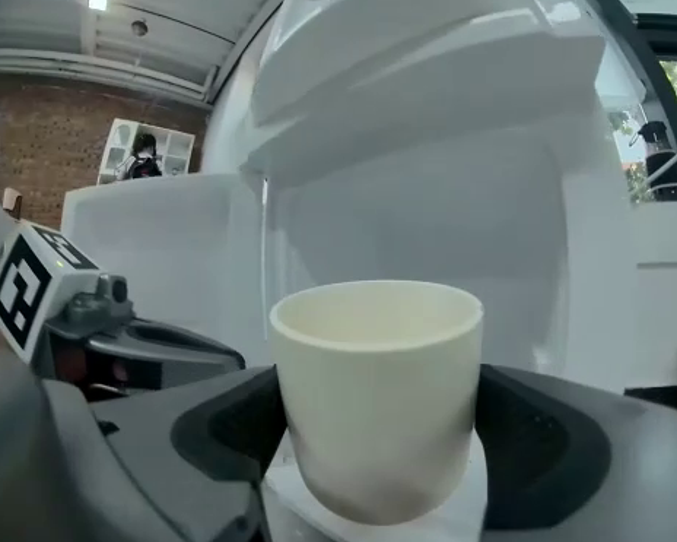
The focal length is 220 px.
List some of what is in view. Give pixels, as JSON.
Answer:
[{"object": "brick wall", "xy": [43, 114]}]

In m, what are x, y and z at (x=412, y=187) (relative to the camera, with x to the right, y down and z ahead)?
(0.052, -0.061, 0.147)

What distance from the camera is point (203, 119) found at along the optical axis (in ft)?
9.06

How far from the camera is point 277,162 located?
19.8cm

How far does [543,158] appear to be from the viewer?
0.277 feet

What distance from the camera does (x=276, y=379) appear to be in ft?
0.27

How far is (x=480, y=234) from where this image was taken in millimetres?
121

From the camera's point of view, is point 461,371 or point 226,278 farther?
point 226,278

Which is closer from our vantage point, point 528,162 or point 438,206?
point 528,162

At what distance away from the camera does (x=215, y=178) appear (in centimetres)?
22.5

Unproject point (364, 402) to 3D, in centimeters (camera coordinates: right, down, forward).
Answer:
(0.6, 3.6, 5.6)

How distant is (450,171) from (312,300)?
0.395ft

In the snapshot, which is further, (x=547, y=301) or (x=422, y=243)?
(x=422, y=243)

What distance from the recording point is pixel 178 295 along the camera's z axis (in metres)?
0.24

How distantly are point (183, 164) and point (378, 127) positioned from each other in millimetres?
3779

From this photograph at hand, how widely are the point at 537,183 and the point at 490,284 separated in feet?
0.23

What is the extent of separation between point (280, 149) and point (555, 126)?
204 millimetres

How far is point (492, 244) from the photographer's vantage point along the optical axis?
11.7 centimetres
